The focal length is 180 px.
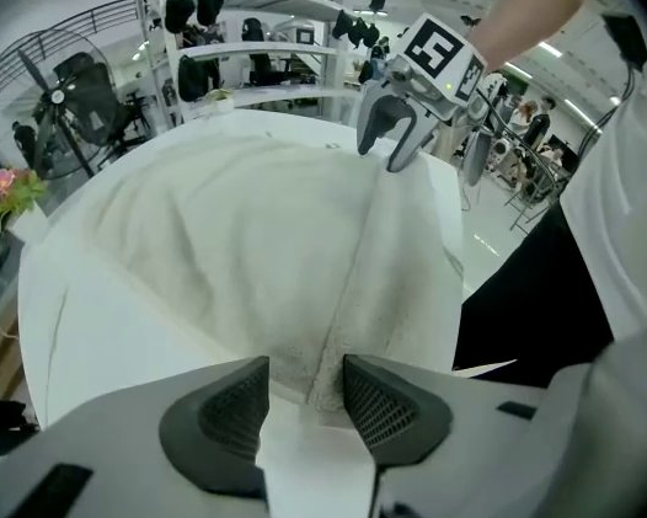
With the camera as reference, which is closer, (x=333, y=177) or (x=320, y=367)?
(x=320, y=367)

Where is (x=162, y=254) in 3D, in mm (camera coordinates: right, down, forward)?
(-154, -6, 142)

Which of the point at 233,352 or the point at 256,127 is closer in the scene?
the point at 233,352

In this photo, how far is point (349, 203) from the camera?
0.677 ft

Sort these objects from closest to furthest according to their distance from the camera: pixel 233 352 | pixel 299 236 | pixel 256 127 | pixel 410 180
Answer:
pixel 233 352 → pixel 299 236 → pixel 410 180 → pixel 256 127

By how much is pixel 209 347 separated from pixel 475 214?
243.4 centimetres

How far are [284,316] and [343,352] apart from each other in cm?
5.0

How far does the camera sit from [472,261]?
1.327 m

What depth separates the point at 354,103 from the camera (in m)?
1.270

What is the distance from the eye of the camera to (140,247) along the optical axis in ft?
0.467

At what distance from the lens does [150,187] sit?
0.663 feet

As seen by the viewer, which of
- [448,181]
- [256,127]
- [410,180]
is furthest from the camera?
[256,127]

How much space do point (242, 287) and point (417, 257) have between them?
0.162 metres

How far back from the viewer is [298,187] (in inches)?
8.51

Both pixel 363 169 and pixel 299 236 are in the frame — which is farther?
pixel 363 169

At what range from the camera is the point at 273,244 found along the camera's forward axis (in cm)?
16.1

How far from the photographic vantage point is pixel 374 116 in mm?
228

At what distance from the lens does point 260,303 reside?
0.419 feet

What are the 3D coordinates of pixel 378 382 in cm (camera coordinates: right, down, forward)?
(2.9, 6.2, 8.2)

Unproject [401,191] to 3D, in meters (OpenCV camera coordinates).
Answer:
(0.104, -0.090, 0.233)

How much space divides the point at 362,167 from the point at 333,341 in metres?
0.245

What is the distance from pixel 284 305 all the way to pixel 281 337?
23 mm

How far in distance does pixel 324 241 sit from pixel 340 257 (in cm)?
2.2
